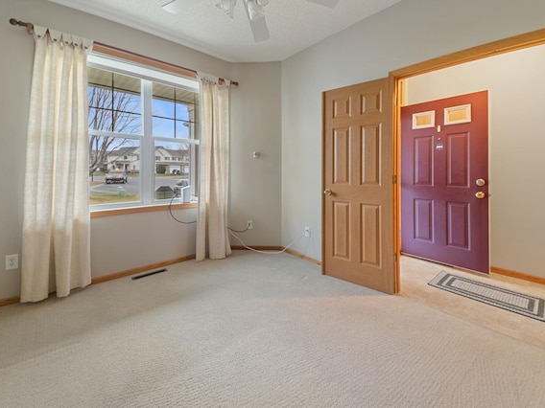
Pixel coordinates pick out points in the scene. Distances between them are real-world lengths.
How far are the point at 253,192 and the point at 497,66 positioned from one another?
329 centimetres

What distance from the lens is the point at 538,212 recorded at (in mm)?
2587

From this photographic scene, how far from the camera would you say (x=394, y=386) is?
1.35 metres

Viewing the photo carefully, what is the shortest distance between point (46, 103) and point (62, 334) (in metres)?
1.94

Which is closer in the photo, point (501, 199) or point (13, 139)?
point (13, 139)

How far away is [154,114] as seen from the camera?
10.8 ft

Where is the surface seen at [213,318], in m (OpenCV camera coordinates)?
(-0.46, 0.90, 2.09)

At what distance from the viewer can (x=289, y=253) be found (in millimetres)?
3744

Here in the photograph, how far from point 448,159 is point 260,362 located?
10.0 ft

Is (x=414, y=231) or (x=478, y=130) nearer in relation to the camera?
(x=478, y=130)

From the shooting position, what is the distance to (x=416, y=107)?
133 inches

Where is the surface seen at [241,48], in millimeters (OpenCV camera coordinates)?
(-386, -1988, 3369)

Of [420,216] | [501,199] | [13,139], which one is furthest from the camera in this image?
[420,216]

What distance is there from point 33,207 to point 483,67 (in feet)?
15.8

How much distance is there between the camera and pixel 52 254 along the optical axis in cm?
254

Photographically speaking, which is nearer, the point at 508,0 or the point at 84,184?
the point at 508,0

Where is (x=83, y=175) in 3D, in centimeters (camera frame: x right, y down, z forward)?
(-180, -27, 262)

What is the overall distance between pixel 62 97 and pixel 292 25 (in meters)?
2.33

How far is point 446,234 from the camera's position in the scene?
3.09 meters

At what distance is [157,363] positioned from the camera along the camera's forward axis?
5.23 ft

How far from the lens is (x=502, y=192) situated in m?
2.82

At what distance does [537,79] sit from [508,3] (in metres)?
1.36

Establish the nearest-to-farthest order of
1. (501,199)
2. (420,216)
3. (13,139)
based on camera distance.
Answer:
(13,139), (501,199), (420,216)
